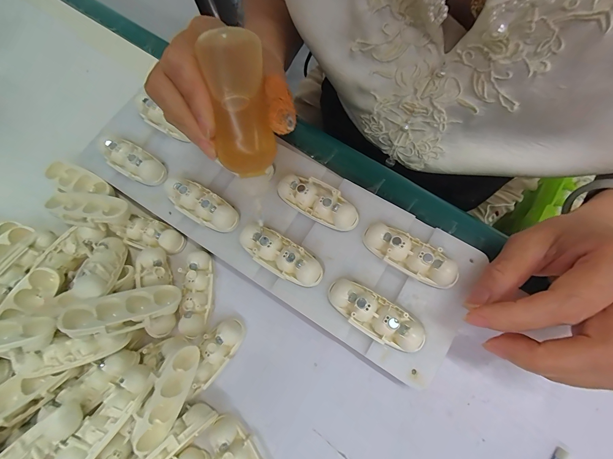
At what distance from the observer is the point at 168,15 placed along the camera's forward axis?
116.1 cm

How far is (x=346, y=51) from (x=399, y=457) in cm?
29.0

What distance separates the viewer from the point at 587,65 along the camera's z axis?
0.588 feet

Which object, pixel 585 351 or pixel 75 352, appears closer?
pixel 585 351

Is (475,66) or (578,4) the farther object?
(475,66)

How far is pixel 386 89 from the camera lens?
0.799ft

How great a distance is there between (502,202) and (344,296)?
33.6cm

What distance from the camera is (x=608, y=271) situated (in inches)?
5.33

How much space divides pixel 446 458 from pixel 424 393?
0.119ft

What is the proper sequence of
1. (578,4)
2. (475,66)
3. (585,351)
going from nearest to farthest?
(585,351) < (578,4) < (475,66)

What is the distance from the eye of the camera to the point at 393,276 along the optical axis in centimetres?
20.0

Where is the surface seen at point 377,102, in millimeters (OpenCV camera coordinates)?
(61, -108, 252)

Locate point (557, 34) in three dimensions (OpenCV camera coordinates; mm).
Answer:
(149, -115, 175)

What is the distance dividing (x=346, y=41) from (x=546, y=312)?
0.735ft

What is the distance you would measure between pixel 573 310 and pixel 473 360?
0.078m

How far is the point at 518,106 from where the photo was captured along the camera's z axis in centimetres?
21.7

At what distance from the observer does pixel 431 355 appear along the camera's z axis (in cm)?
18.2

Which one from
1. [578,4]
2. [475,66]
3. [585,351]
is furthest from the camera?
[475,66]

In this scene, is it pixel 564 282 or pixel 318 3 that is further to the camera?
pixel 318 3

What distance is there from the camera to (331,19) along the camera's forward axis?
0.227 m

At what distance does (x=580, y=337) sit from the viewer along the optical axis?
135mm

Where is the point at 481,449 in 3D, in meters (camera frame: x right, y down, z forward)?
(0.107, 0.134, 0.181)

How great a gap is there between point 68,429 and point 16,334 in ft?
0.207
